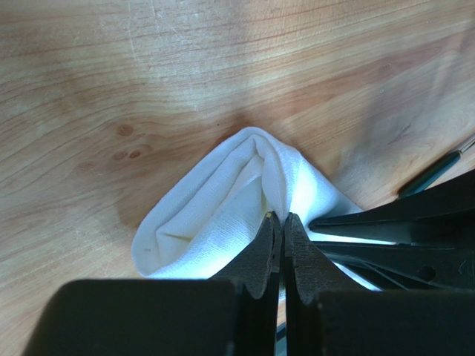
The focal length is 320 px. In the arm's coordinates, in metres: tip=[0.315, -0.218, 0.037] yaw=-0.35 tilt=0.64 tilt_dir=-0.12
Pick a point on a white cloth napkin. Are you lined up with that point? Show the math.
White cloth napkin: at (254, 177)
Where the gripper would land if it went straight down: (269, 205)
Offset right in the image: about -0.002 m
Offset up in the image: about 0.015 m
Image right, in the arm's axes = (cos(yaw), sin(yaw)) = (cos(-0.35), sin(-0.35)) = (0.939, -0.343)
Image up, in the arm's axes = (-sin(yaw), cos(yaw)) = (0.343, 0.939)
Move = offset right * image right + offset up * image up = -0.002 * (0.939, -0.343) + 0.015 * (0.343, 0.939) = (0.003, 0.015) m
Target = tip + move = (0.315, -0.218) + (0.003, 0.015) = (0.318, -0.203) m
Distance to move = sqrt(0.003^2 + 0.015^2) = 0.015 m
Lined up (within 0.02 m)? 0.015 < 0.02, so yes
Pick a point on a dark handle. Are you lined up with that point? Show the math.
Dark handle: at (424, 179)
Where the gripper would land if it went straight down: (269, 205)
Offset right in the image: about 0.189 m
Offset up in the image: about -0.094 m, after correcting for the viewing angle (in raw pixels, the point is above the landing spot)
Image right, in the arm's axes = (cos(yaw), sin(yaw)) = (cos(-0.35), sin(-0.35)) = (0.939, -0.343)
Image up, in the arm's axes = (-sin(yaw), cos(yaw)) = (0.343, 0.939)
Move = offset right * image right + offset up * image up = 0.189 * (0.939, -0.343) + (-0.094) * (0.343, 0.939) = (0.145, -0.153) m
Target = tip + move = (0.315, -0.218) + (0.145, -0.153) = (0.460, -0.371) m
Distance to move = sqrt(0.145^2 + (-0.153)^2) = 0.211 m
Lined up (within 0.02 m)? 0.211 >= 0.02, so no
